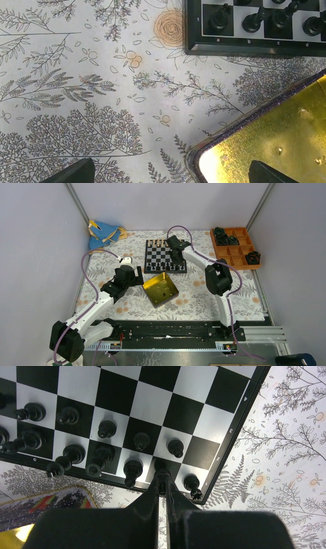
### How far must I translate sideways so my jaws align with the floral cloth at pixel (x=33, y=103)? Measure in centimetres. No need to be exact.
It's 13 centimeters to the left.

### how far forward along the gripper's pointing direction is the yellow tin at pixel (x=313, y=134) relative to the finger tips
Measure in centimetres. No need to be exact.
Still 10 centimeters.

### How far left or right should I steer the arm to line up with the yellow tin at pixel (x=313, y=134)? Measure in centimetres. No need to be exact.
I'd say 15 centimeters to the right.

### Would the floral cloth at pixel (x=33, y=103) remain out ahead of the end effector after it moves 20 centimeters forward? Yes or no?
no

